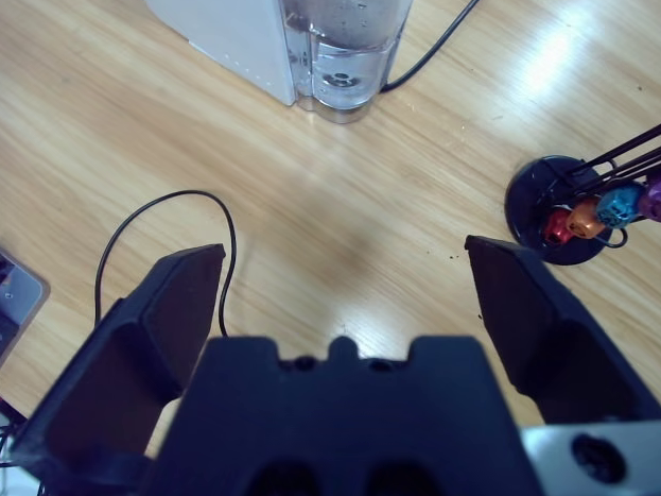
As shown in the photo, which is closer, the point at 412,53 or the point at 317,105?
the point at 317,105

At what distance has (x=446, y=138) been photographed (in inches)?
12.70

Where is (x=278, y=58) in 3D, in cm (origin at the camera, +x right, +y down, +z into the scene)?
(-4.1, -15.1, 26.0)

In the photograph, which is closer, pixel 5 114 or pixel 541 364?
pixel 541 364

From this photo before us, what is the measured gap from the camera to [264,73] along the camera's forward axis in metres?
0.29

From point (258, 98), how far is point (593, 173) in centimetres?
34.6

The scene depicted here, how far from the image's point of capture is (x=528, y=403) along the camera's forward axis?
0.28 m

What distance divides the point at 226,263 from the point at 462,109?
28.4 centimetres

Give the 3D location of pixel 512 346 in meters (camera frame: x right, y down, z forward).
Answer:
(0.053, 0.029, 0.089)

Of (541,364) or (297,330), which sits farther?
(297,330)

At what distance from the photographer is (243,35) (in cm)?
26.0

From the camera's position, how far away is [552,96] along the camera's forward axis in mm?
331

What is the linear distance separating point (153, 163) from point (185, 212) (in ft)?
0.20

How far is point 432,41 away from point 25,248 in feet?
1.48

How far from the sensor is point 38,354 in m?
0.28

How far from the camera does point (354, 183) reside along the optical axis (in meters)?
0.31

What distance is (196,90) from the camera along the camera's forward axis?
32.7cm
